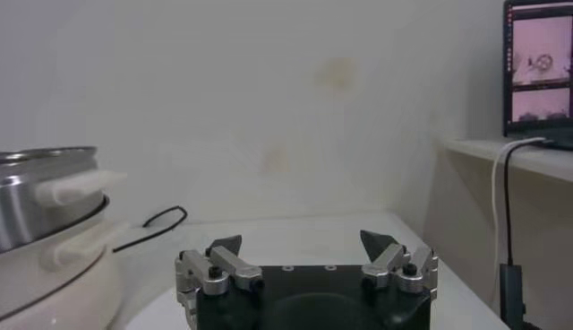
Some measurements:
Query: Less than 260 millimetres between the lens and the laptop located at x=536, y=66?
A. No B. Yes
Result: A
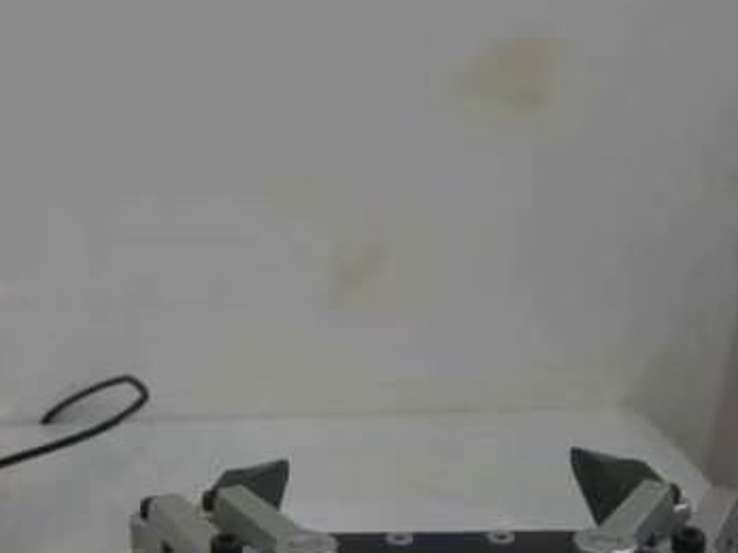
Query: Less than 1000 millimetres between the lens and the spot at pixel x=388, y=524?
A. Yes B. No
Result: A
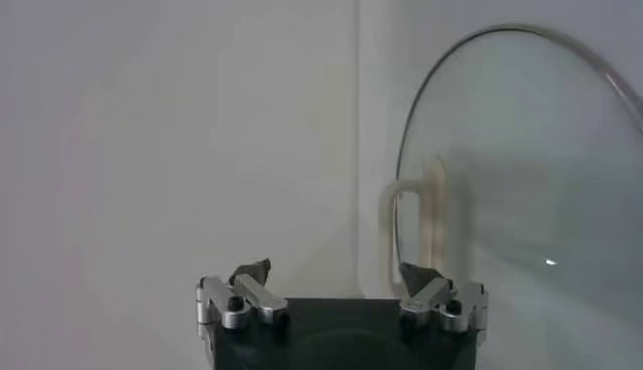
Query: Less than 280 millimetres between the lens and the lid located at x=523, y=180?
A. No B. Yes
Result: B
